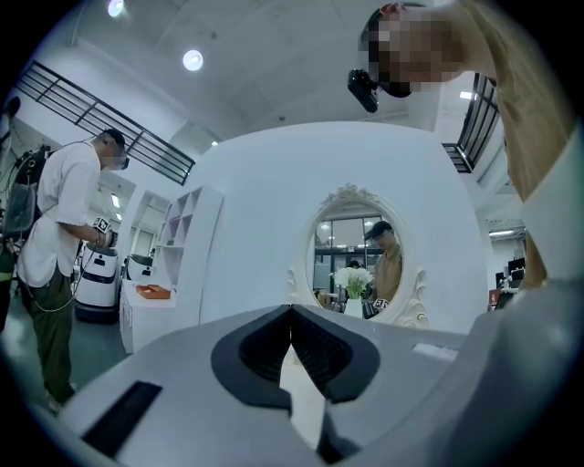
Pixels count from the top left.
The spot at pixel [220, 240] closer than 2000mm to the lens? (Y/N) Y
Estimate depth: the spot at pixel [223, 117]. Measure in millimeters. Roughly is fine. 3412mm
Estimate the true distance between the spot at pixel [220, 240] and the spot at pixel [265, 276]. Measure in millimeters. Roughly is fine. 642mm
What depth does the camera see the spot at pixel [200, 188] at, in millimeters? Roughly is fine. 1192mm
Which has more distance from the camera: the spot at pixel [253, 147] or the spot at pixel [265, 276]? the spot at pixel [253, 147]
